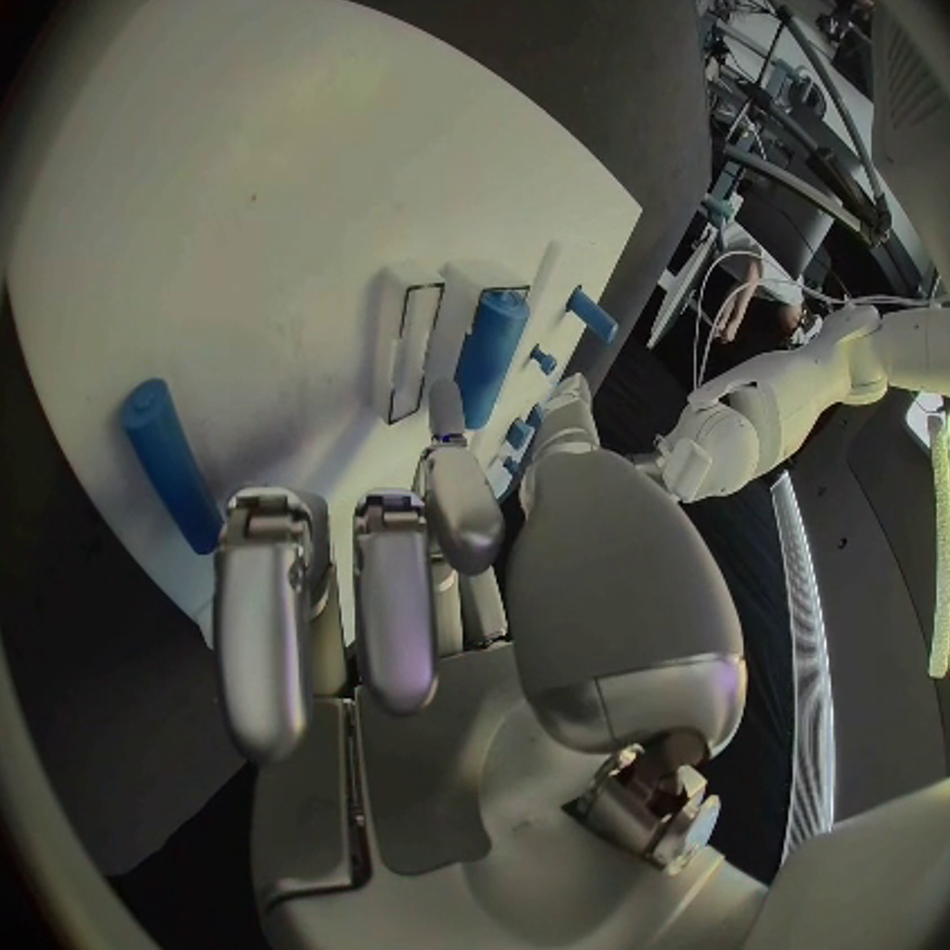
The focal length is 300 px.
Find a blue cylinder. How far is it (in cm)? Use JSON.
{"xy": [499, 324], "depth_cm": 12.4}
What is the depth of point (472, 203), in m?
0.104
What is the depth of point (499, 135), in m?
0.091
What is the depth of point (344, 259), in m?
0.078
